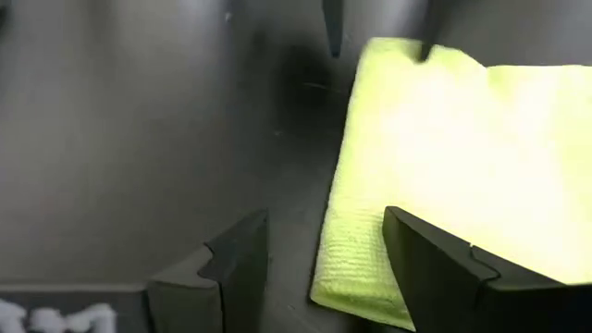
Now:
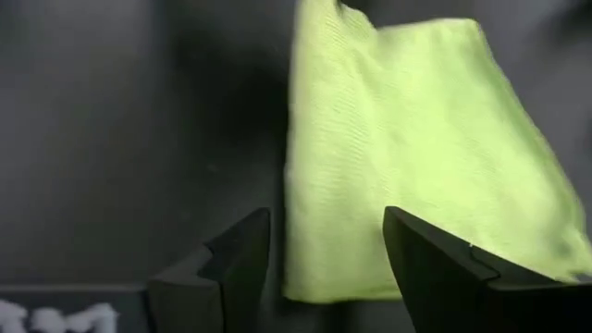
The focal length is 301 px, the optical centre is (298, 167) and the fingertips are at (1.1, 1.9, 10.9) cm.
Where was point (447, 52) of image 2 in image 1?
[574, 96]
